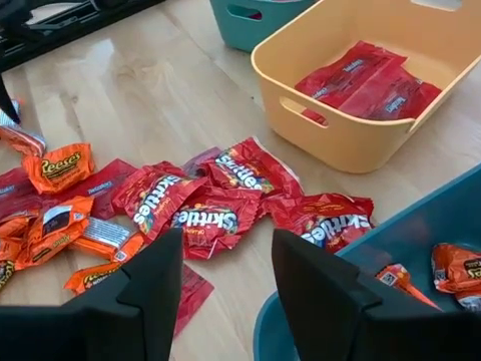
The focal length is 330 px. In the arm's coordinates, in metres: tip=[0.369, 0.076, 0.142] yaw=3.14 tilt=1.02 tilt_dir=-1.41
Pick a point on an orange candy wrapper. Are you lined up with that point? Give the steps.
Orange candy wrapper: at (55, 170)
Spot straight below the gripper: (268, 333)
Offset right in the image ~ -0.195 m
Offset up in the image ~ 0.160 m
Image right, in the arm's axes = (cos(yaw), sin(yaw)) = (cos(3.14), sin(3.14)) = (-1.000, 0.002)
Image up, in the arm's axes = (-sin(yaw), cos(yaw)) = (-0.002, -1.000)
Move = offset right * image right + offset up * image up = -0.195 * (-1.000, 0.002) + 0.160 * (-0.002, -1.000) = (0.195, -0.160) m
New position = tip + move = (0.369, 0.076) + (0.195, -0.160) = (0.564, -0.084) m
Length of the move = sqrt(0.195**2 + (-0.160)**2) = 0.252 m
Lined up (within 0.02 m)? 0.252 >= 0.02, so no
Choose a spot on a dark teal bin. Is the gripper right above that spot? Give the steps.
Dark teal bin: at (250, 19)
Spot straight below the gripper: (268, 333)
Offset right in the image ~ 0.023 m, ignoring height (the point only appears left of the landing spot because of the viewpoint)
Offset up in the image ~ 0.316 m
Image right, in the arm's axes = (cos(yaw), sin(yaw)) = (cos(3.14), sin(3.14)) = (-1.000, 0.002)
Image up, in the arm's axes = (-sin(yaw), cos(yaw)) = (-0.002, -1.000)
Move = offset right * image right + offset up * image up = 0.023 * (-1.000, 0.002) + 0.316 * (-0.002, -1.000) = (-0.024, -0.316) m
New position = tip + move = (0.369, 0.076) + (-0.024, -0.316) = (0.345, -0.240) m
Length of the move = sqrt((-0.024)**2 + (-0.316)**2) = 0.317 m
Lined up (within 0.02 m)? 0.317 >= 0.02, so no
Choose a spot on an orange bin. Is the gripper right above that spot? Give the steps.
Orange bin: at (445, 38)
Spot straight below the gripper: (268, 333)
Offset right in the image ~ 0.207 m
Offset up in the image ~ 0.254 m
Image right, in the arm's axes = (cos(yaw), sin(yaw)) = (cos(3.14), sin(3.14)) = (-1.000, 0.002)
Image up, in the arm's axes = (-sin(yaw), cos(yaw)) = (-0.002, -1.000)
Move = offset right * image right + offset up * image up = 0.207 * (-1.000, 0.002) + 0.254 * (-0.002, -1.000) = (-0.208, -0.254) m
New position = tip + move = (0.369, 0.076) + (-0.208, -0.254) = (0.161, -0.178) m
Length of the move = sqrt((-0.208)**2 + (-0.254)**2) = 0.328 m
Lined up (within 0.02 m)? 0.328 >= 0.02, so no
